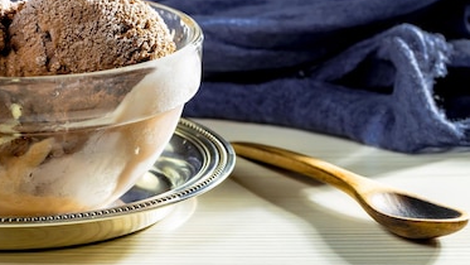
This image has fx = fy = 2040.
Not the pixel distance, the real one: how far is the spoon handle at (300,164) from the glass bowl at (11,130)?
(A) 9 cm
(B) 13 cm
B
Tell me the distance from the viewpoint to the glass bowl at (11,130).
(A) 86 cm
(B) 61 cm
B
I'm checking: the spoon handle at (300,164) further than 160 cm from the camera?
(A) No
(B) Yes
A
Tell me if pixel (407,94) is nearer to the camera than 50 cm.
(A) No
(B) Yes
A
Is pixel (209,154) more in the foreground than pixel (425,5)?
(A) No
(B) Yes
B
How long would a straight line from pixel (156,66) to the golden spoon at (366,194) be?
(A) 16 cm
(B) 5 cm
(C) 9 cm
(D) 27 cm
C
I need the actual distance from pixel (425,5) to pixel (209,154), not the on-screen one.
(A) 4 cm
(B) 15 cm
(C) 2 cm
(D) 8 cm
B
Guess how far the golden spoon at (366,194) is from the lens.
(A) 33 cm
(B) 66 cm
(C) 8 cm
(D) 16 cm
B
